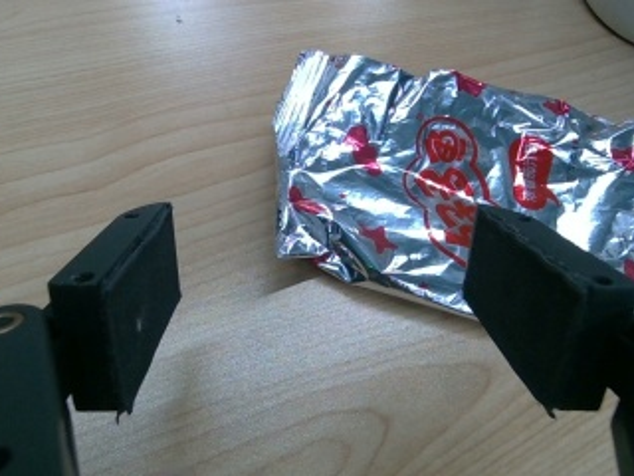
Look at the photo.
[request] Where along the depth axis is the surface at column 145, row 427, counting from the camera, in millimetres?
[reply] 113 millimetres
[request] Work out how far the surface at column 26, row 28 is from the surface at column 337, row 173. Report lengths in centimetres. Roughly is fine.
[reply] 17 centimetres
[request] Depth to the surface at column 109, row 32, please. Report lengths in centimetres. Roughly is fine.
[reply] 20 centimetres
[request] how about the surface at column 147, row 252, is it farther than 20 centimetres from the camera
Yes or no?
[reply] No
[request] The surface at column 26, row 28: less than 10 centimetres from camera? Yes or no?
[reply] No
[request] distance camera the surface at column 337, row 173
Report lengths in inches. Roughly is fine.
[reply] 6 inches
